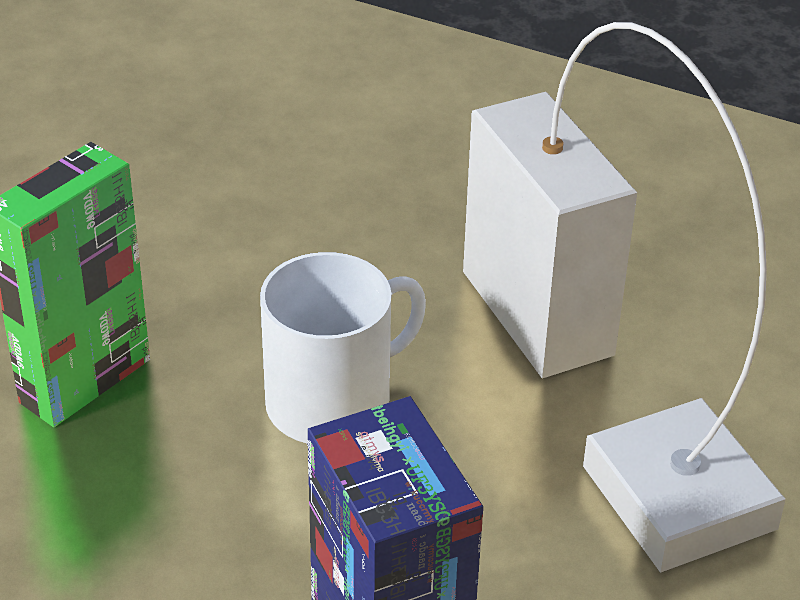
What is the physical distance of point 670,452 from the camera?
45.18 inches

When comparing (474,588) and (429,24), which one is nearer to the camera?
(474,588)

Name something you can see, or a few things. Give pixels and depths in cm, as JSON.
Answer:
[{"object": "mug", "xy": [331, 363], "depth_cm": 114.2}]

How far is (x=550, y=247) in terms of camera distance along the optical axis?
3.838 feet

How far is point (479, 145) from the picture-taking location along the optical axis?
1.235m

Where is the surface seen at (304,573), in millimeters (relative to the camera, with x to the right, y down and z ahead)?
(-61, 175, 1109)

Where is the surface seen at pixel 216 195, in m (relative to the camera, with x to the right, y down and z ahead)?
(-0.148, -0.084, 1.399)

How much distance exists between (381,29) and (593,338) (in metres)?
0.469

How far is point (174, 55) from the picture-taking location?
154.9 centimetres

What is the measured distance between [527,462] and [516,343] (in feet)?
0.383

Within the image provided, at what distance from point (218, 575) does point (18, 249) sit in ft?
0.798

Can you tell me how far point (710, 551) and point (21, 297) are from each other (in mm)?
477

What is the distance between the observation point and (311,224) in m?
1.373

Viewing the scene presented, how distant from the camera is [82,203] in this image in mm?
1117

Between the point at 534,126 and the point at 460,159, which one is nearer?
the point at 534,126

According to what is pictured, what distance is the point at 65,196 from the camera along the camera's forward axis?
3.634 feet

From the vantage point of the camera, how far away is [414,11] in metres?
3.137

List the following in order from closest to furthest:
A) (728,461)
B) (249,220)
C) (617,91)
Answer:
(728,461), (249,220), (617,91)
